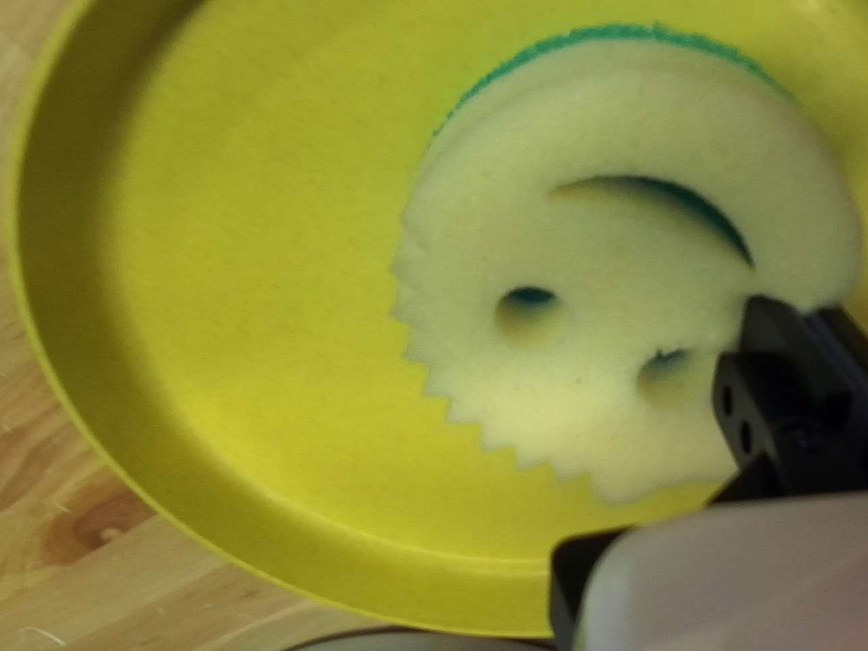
breadth of the smiling sponge at (614,241) (mm): 76
true distance the smiling sponge at (614,241) to the yellow plate at (197,309) (mm): 123
farther one between the smiling sponge at (614,241) and the yellow plate at (197,309): yellow plate
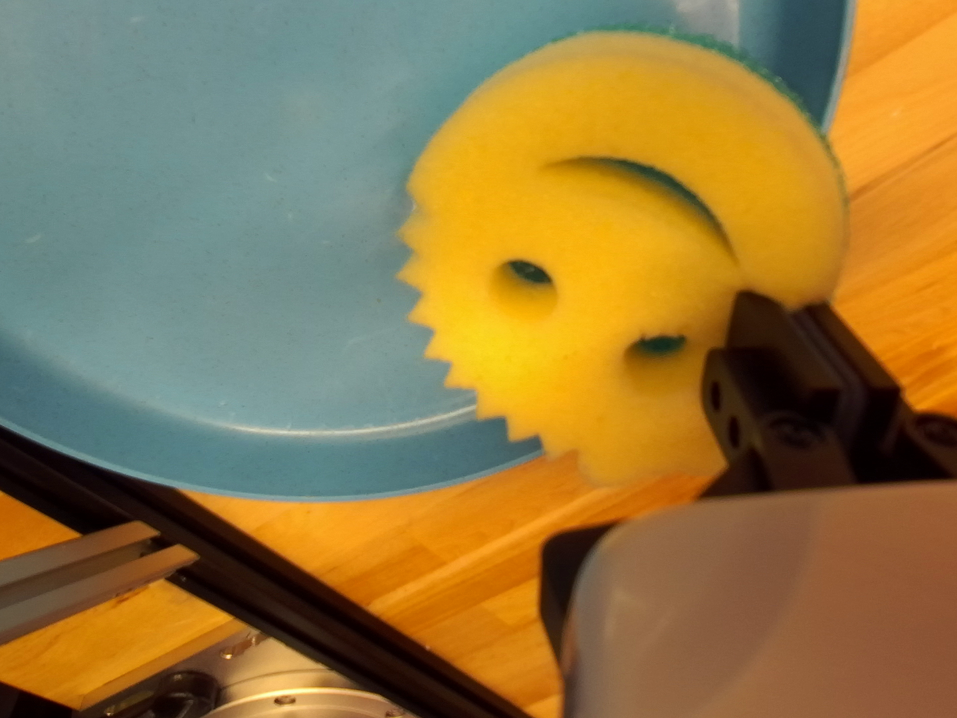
breadth of the round yellow sponge at (658,133) (mm): 71
true distance the blue plate at (192,240) to the round yellow sponge at (658,133) (mm): 131
farther one between the blue plate at (192,240) and the round yellow sponge at (658,133): blue plate
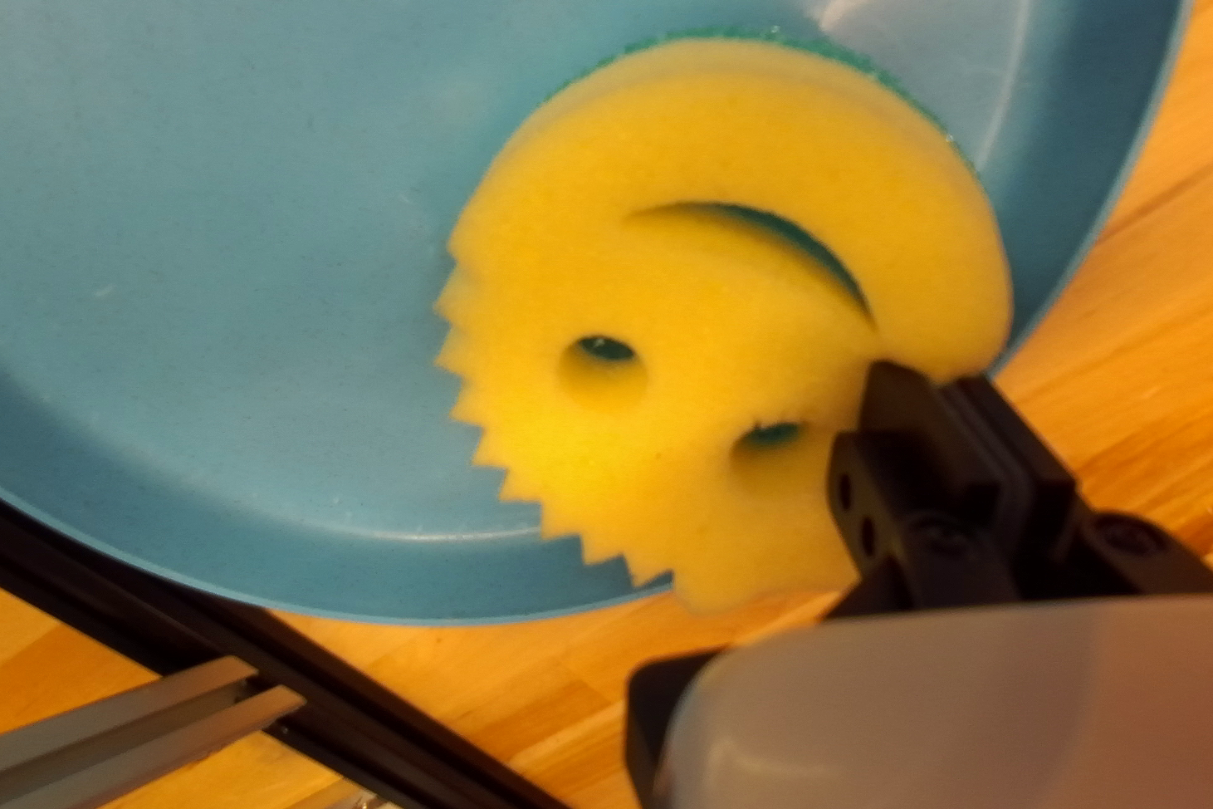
true distance the round yellow sponge at (704,314) to the blue plate at (191,330) (mm): 110
farther one between the blue plate at (191,330) and the round yellow sponge at (704,314): blue plate
